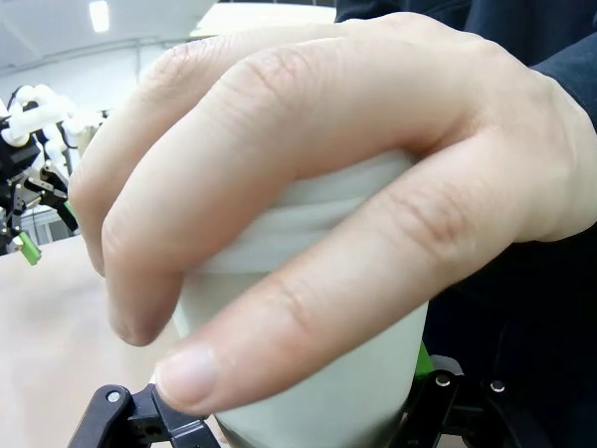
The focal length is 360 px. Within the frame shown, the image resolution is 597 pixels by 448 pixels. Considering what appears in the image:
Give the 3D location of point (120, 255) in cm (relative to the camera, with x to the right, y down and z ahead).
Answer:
(-3.4, 0.6, 6.5)

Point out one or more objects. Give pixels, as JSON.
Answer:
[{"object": "cup", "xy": [313, 409]}]

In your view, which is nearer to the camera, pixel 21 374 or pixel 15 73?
pixel 21 374

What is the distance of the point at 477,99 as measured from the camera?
7.0 centimetres

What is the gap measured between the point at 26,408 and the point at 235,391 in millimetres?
331

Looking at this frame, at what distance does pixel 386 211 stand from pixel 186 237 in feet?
0.12

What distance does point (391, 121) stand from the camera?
65 millimetres

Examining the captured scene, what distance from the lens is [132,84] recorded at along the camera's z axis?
5.45 metres

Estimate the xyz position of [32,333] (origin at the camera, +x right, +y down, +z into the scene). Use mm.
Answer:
(-338, 135, 358)

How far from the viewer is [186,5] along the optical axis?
157.04 inches

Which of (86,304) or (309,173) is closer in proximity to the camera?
(309,173)

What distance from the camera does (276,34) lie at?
0.08 m

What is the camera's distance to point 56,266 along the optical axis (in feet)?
1.86

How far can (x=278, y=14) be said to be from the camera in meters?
5.81

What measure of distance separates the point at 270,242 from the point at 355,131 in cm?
2.7

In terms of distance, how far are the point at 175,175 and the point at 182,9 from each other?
17.130 feet

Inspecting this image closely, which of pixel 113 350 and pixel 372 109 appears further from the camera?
pixel 113 350

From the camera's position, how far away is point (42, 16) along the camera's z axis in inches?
111.32
